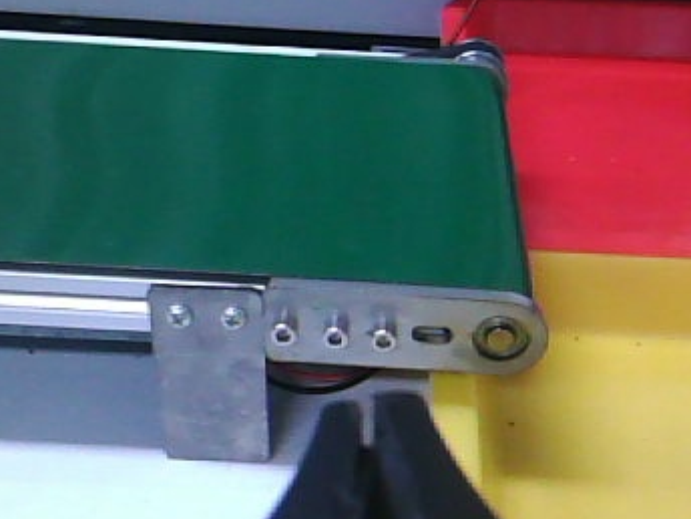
With respect to the fingers, the metal bracket at column 205, row 328 is located on the left.
Only counting the approach direction, the metal bracket at column 205, row 328 is forward of the fingertip plane by 16.2 cm.
